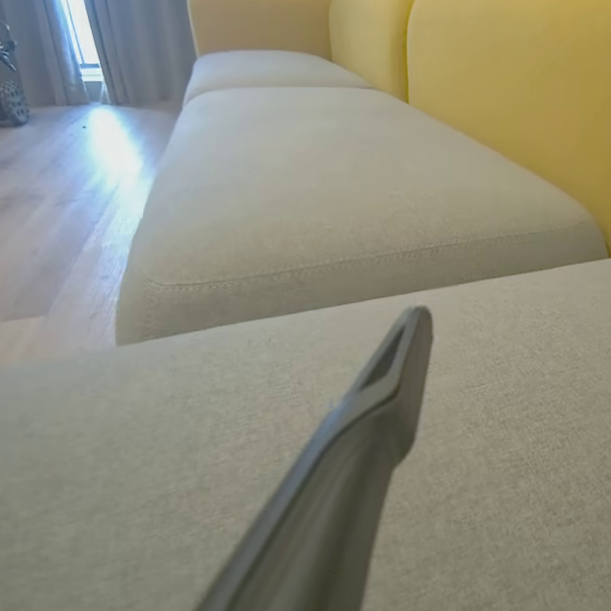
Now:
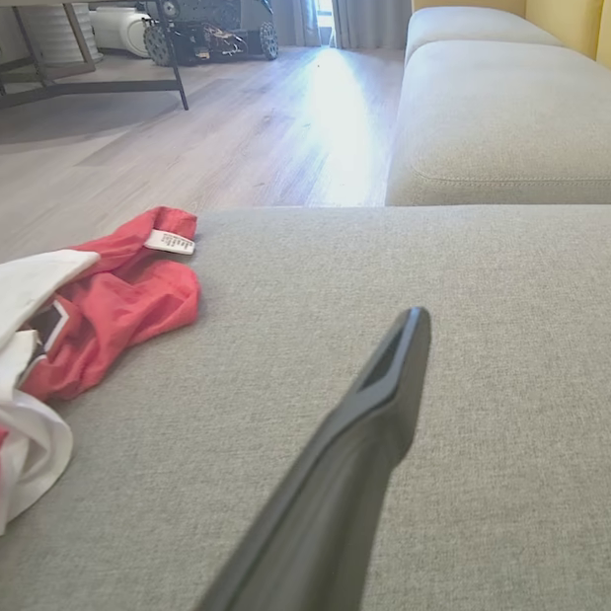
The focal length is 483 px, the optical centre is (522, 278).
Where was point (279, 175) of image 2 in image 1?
[14, 276]
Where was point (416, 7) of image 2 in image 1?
[199, 53]
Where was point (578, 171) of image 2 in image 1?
[379, 244]
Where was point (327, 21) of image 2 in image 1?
[94, 74]
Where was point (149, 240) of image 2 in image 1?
out of view
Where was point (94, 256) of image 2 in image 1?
out of view
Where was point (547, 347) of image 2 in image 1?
out of view
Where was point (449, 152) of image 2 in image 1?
[195, 243]
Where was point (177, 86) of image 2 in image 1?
out of view
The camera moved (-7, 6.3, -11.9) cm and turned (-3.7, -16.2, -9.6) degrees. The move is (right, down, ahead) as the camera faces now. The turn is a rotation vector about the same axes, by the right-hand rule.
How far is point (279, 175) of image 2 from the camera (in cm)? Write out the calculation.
Same point in image 1: (14, 276)
Lens distortion: too large to triangulate
Estimated depth: about 142.3 cm
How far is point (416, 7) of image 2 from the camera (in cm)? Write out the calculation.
Same point in image 1: (199, 53)
Lens distortion: too large to triangulate
Estimated depth: about 267.1 cm
